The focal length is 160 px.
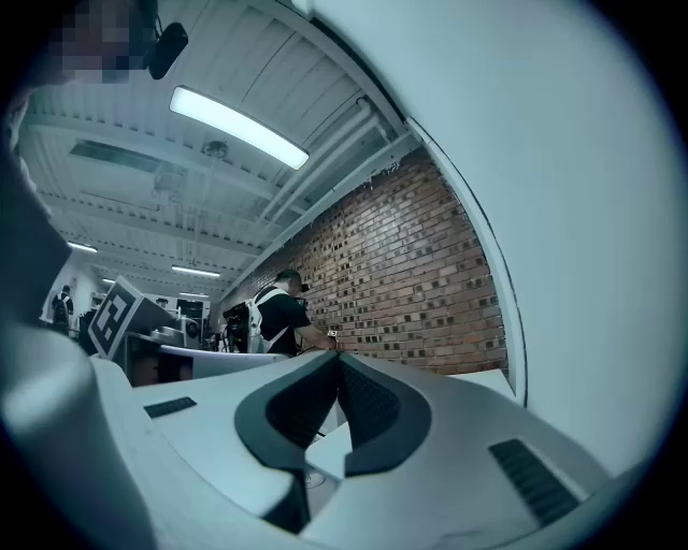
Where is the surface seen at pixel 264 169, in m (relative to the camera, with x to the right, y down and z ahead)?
(-0.926, -1.222, 1.607)

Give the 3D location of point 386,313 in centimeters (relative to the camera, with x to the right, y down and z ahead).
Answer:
(30.8, 29.0, 113.9)

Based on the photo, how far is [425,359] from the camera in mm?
896

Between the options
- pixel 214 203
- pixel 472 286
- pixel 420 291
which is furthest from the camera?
pixel 214 203

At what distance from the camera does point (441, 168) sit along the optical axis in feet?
3.10

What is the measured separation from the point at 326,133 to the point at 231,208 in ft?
5.58

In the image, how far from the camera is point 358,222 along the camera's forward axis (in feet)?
4.81

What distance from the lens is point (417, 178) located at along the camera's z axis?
1.13 metres

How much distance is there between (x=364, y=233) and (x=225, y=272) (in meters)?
4.20

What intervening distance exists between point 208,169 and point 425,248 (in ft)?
7.04

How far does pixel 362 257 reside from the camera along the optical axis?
1.37m

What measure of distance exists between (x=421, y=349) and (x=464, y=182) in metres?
0.96

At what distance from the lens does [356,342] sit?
1.26 metres

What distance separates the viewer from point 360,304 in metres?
1.30

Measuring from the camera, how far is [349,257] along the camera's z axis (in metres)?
1.47

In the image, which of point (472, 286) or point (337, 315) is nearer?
point (472, 286)

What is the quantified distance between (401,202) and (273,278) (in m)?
2.10

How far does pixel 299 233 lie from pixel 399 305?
5.372 feet

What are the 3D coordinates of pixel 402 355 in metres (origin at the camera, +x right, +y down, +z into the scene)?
(0.396, 0.554, 0.997)

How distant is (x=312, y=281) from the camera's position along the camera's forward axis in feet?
5.80

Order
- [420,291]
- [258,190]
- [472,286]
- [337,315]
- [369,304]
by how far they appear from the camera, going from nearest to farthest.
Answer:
[472,286], [420,291], [369,304], [337,315], [258,190]

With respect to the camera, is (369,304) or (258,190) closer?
(369,304)

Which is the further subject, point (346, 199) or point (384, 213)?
point (346, 199)
